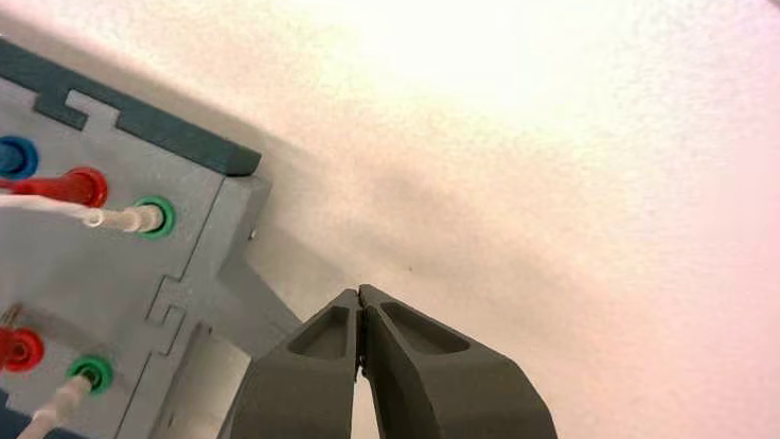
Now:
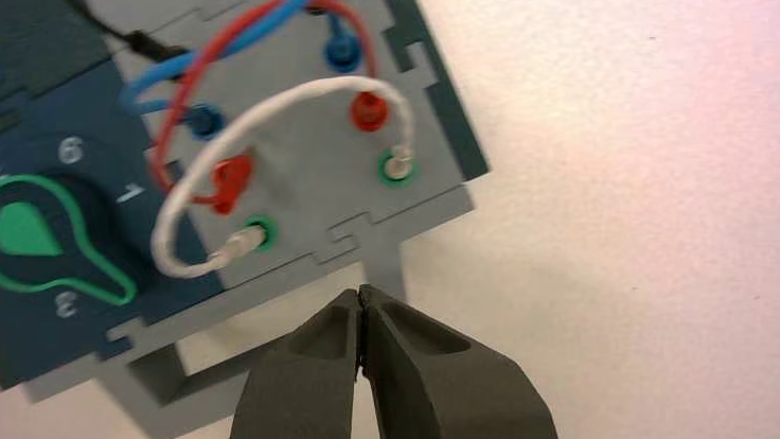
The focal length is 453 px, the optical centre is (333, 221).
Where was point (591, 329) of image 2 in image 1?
out of view
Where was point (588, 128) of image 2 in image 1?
hidden
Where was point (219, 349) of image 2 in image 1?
out of view
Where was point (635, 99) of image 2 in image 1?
hidden
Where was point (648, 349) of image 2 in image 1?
out of view
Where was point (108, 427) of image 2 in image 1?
out of view
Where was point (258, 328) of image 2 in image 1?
out of view
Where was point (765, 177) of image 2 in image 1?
hidden
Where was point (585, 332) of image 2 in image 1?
out of view
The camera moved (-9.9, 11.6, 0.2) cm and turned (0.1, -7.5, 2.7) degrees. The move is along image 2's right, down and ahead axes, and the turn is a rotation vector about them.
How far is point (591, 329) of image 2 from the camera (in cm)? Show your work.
Same point in image 1: out of view, so can't triangulate
Depth by eye ≈ 25.1 cm
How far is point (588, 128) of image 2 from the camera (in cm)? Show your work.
Same point in image 1: hidden, so can't triangulate
Depth by eye ≈ 24.0 cm
